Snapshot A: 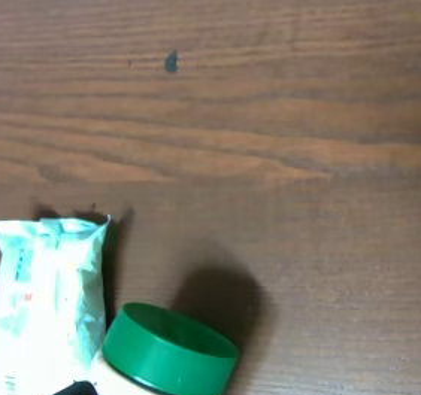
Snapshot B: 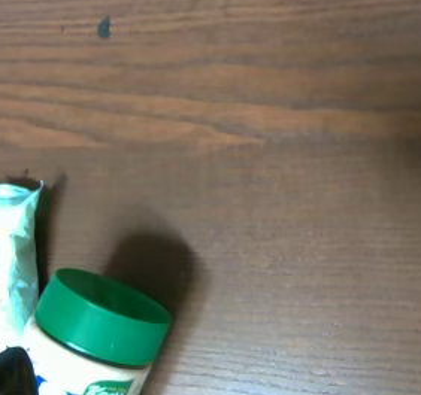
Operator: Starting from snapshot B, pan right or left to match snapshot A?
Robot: left
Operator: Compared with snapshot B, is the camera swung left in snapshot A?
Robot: yes
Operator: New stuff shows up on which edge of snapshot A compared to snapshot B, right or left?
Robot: left
